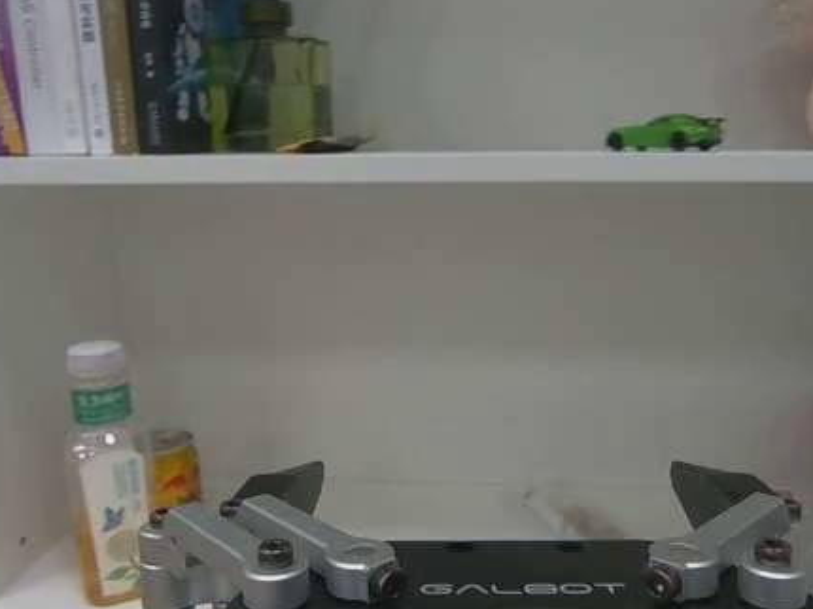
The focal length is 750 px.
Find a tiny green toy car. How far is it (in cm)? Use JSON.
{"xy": [674, 133], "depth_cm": 49.2}
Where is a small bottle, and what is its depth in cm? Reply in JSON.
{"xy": [110, 504], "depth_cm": 55.9}
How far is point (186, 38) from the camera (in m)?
0.558
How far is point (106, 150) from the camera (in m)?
0.546
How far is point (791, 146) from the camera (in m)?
0.680
